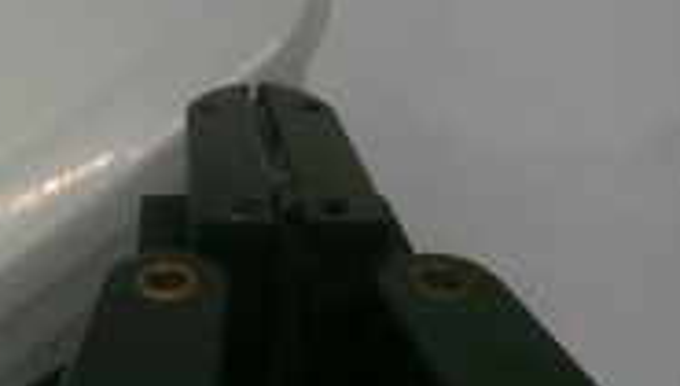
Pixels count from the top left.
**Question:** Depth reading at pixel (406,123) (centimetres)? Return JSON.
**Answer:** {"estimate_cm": 18.8}

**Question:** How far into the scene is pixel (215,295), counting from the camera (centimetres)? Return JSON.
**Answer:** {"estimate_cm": 7.1}

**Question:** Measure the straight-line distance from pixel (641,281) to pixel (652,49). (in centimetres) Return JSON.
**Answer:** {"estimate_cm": 5.7}

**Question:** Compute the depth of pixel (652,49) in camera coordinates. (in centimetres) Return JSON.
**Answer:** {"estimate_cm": 20.0}

